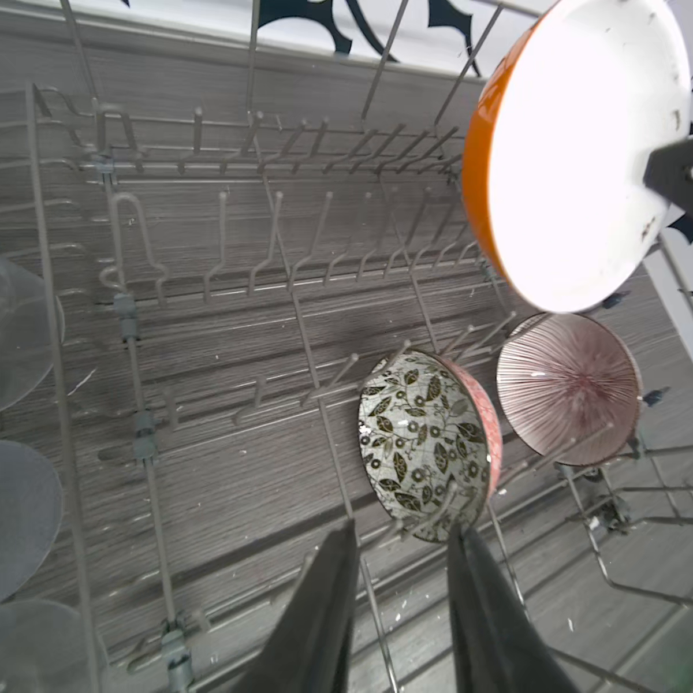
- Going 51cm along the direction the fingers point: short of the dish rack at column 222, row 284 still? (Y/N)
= N
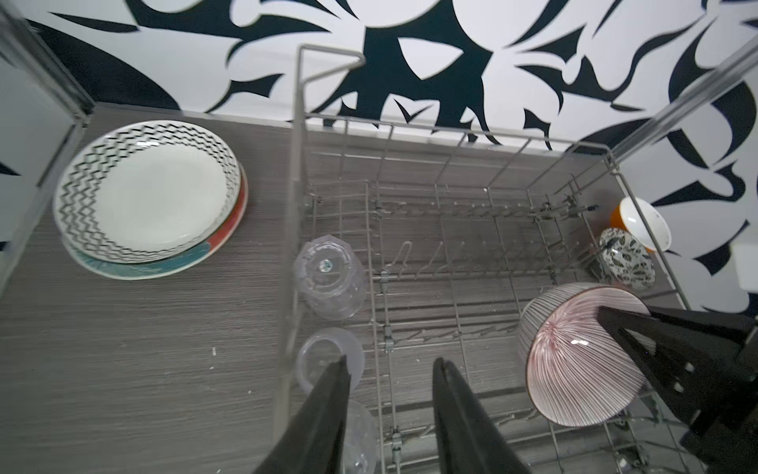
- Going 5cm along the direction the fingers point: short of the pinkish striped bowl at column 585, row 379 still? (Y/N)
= Y
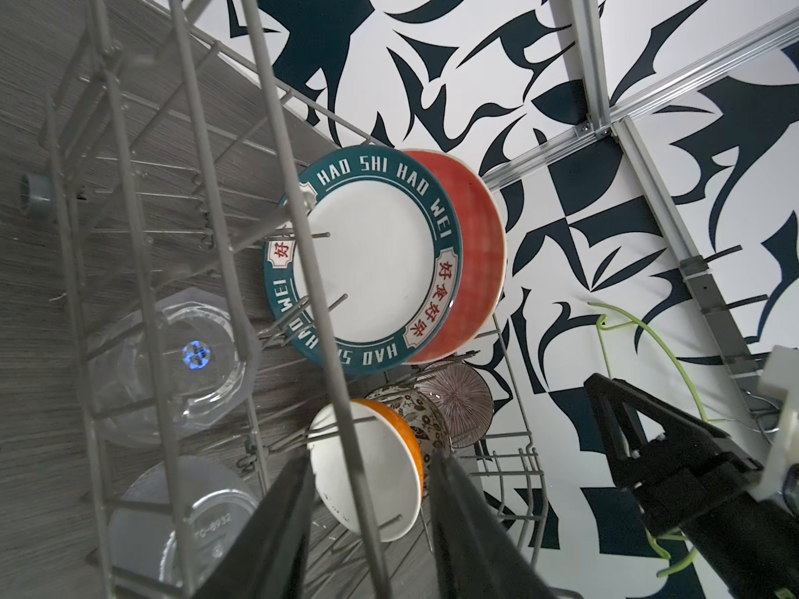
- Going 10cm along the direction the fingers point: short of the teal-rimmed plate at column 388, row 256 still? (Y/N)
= Y
